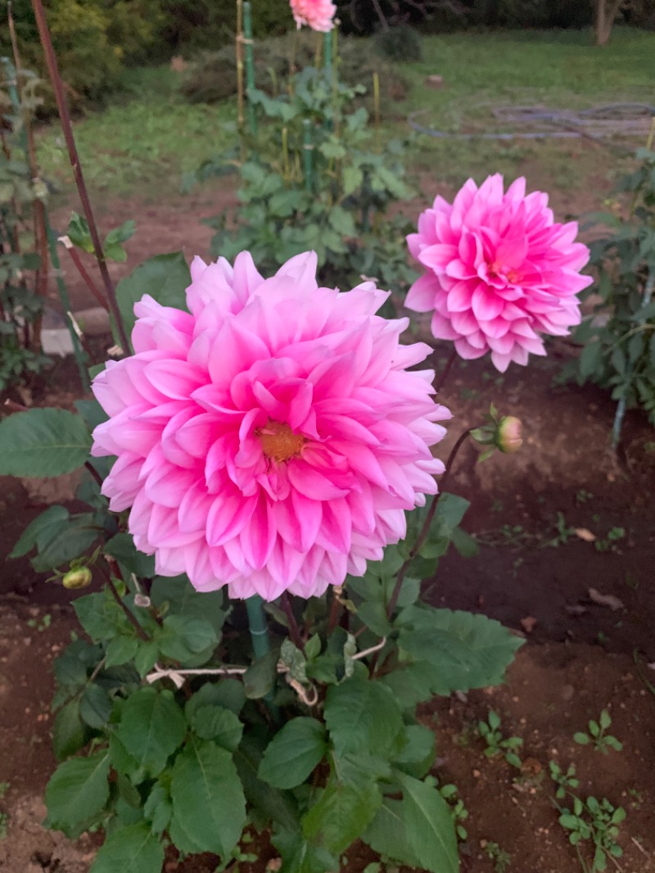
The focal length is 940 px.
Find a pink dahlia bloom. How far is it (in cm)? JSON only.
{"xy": [268, 431], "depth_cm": 54.6}
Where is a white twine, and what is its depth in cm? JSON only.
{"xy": [239, 671], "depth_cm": 73.3}
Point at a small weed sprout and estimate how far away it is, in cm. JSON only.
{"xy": [456, 809], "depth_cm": 85.7}
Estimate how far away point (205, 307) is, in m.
0.531
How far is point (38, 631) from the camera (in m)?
0.970
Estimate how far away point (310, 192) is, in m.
1.235
